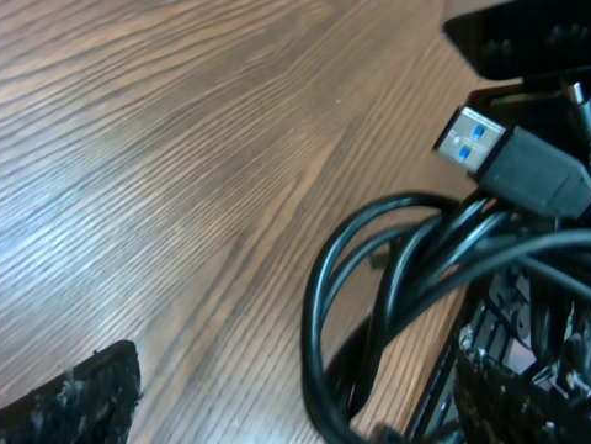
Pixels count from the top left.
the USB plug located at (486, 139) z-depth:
5 inches
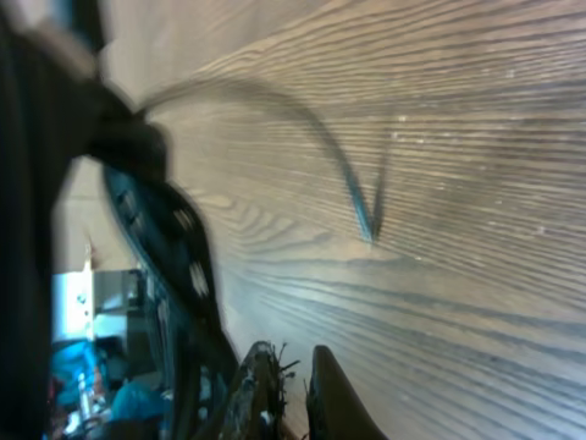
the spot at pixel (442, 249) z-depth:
8 inches
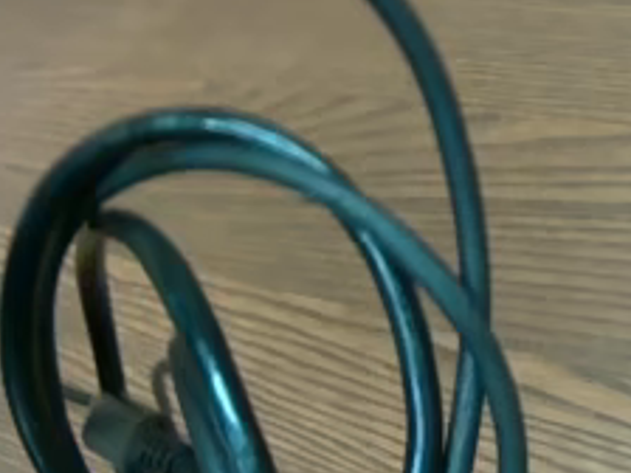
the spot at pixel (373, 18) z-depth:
20 inches
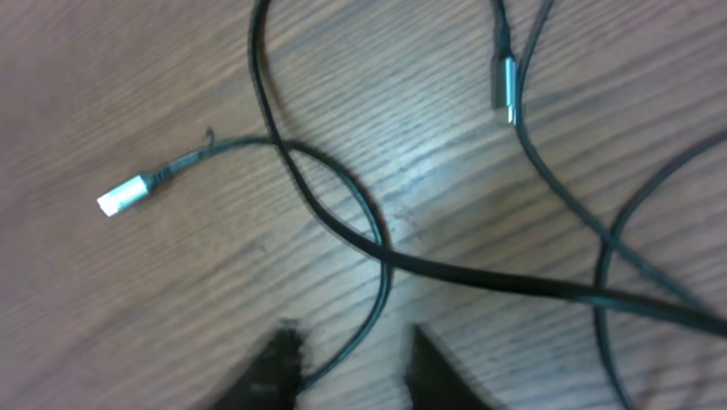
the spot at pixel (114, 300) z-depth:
9 inches
